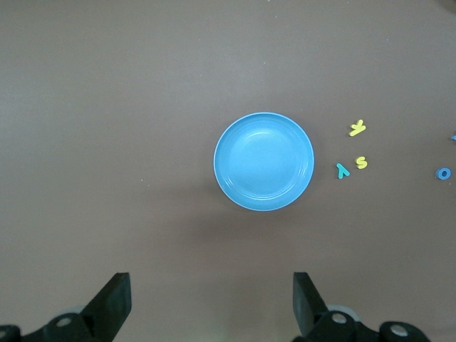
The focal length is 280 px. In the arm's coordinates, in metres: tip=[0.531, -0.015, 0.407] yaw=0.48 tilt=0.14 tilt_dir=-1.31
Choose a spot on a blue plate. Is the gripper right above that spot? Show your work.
Blue plate: pixel (263, 156)
Where the gripper would land: (231, 159)
Error right in the image: about 0.067 m
Error up in the image: about 0.005 m
Image right, in the arm's axes = (cos(yaw), sin(yaw)) = (cos(0.48), sin(0.48)) = (0.887, 0.462)
Image up, in the arm's axes = (-sin(yaw), cos(yaw)) = (-0.462, 0.887)
Move = error right * image right + error up * image up = 0.067 * (0.887, 0.462) + 0.005 * (-0.462, 0.887) = (0.057, 0.035) m
New position = tip + move = (0.531, -0.015) + (0.057, 0.035) = (0.588, 0.020) m
Distance to move = sqrt(0.057^2 + 0.035^2) = 0.067 m
Lined up (within 0.02 m)? 0.067 >= 0.02, so no
